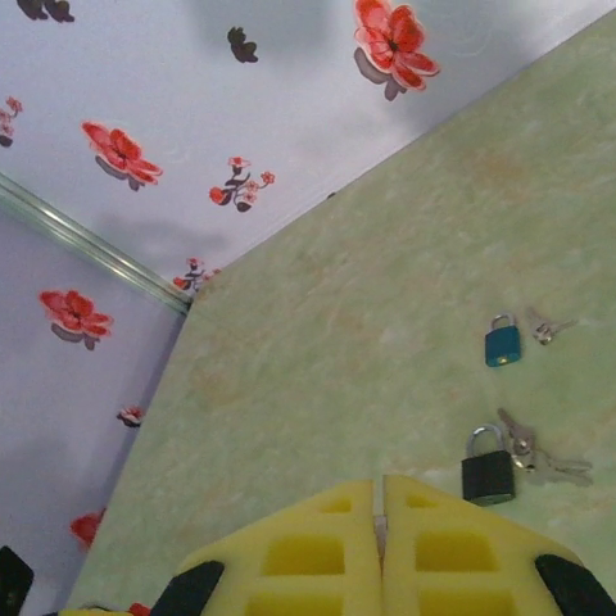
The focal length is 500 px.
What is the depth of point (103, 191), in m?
0.78
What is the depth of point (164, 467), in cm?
61.6
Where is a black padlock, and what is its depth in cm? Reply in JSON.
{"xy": [487, 471], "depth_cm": 30.2}
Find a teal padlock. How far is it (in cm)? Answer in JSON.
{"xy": [503, 349], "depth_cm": 34.8}
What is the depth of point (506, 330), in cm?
35.5
